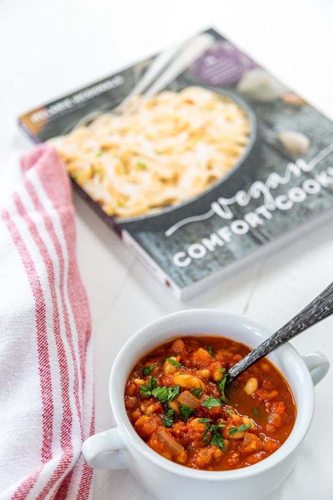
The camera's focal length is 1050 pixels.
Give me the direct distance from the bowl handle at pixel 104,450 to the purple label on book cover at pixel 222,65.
About 15.3 inches

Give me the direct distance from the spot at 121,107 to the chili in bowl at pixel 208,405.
About 12.2 inches

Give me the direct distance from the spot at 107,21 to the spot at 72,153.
About 8.3 inches

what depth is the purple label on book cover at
About 33.7 inches

